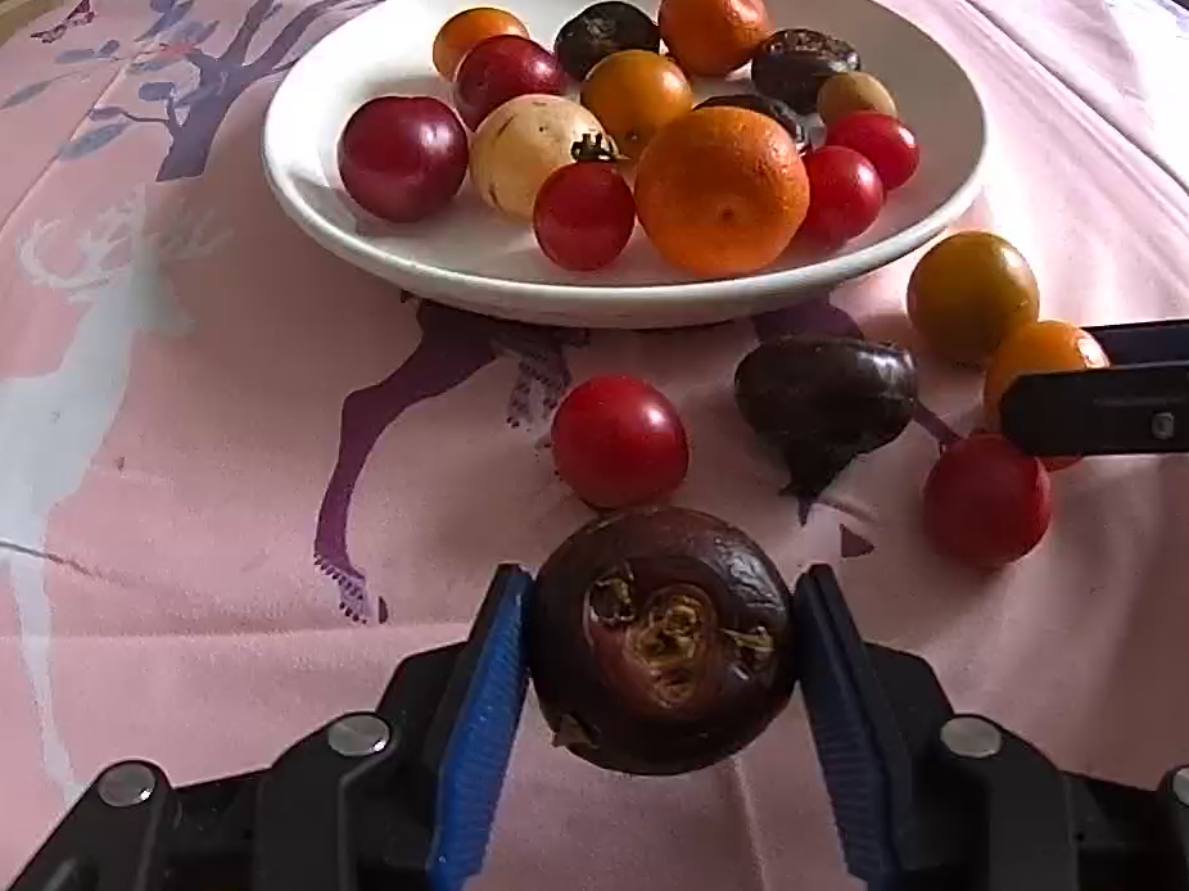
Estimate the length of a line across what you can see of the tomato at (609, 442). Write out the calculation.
True span ≈ 3.0 cm
Edges: (551, 453), (685, 429)
Span in the image = √((685 − 551)² + (453 − 429)²) = 136 px
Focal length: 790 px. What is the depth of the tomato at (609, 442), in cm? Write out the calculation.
Distance = focal length × true span ÷ span in the image = 790 × 3.0 ÷ 136 = 17.4 cm
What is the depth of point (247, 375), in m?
0.21
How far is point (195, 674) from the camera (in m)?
0.15
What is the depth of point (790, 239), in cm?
21.2
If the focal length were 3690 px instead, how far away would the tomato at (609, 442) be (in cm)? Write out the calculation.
Distance = focal length × true span ÷ span in the image = 3690 × 3.0 ÷ 136 = 81.4 cm
